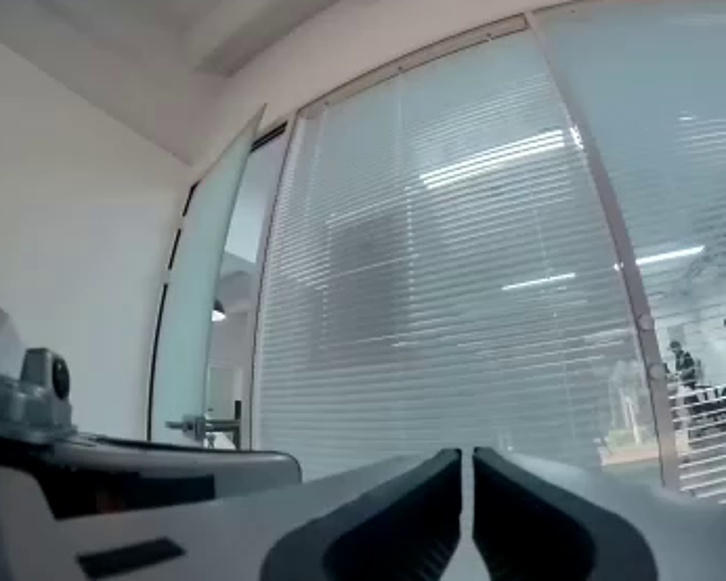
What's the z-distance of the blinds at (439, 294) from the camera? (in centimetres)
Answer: 77.9
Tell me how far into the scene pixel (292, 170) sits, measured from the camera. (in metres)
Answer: 1.349
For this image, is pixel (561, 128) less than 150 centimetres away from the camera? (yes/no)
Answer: Yes
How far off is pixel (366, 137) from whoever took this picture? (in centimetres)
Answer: 114.6
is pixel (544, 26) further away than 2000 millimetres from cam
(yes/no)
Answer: No
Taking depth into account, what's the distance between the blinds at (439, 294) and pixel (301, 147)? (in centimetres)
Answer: 99.5
